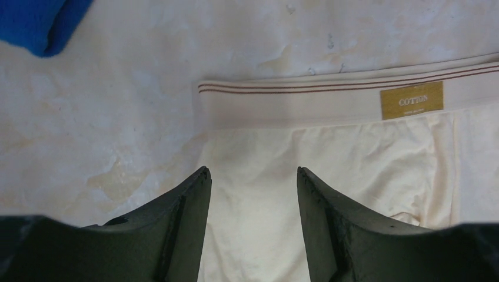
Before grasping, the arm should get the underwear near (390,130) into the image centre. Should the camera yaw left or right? Right
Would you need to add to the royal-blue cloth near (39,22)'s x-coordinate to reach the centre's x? Yes
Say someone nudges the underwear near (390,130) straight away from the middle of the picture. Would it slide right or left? Right
